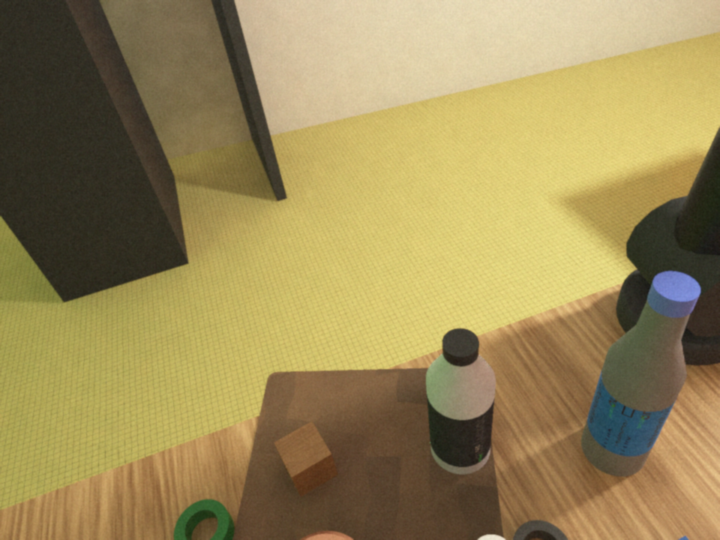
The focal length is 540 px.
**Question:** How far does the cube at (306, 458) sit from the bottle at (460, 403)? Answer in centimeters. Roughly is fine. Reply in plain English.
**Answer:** Best guess: 17 centimetres.

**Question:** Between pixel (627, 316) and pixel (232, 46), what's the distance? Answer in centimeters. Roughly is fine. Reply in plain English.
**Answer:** approx 162 centimetres

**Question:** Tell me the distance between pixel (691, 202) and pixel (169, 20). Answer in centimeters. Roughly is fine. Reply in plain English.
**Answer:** Around 221 centimetres.

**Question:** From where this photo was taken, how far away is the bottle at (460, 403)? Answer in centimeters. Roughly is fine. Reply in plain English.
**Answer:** The camera is 46 centimetres from the bottle at (460, 403).

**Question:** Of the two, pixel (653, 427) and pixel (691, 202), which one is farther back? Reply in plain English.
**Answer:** My answer is pixel (691, 202).

